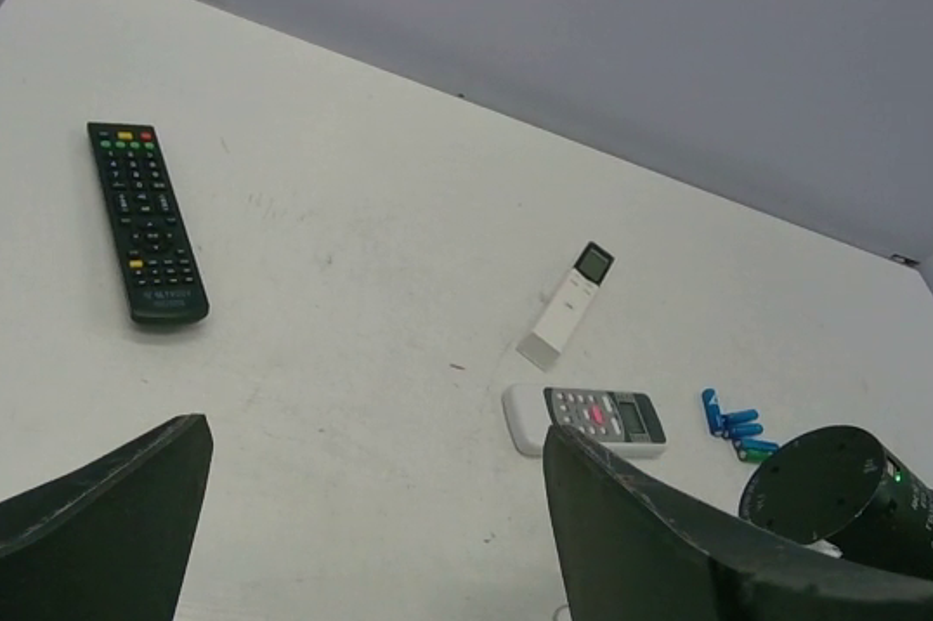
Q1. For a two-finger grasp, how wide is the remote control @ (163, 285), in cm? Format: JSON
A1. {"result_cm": 4.5}

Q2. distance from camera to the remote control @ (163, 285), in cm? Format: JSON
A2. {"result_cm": 42.1}

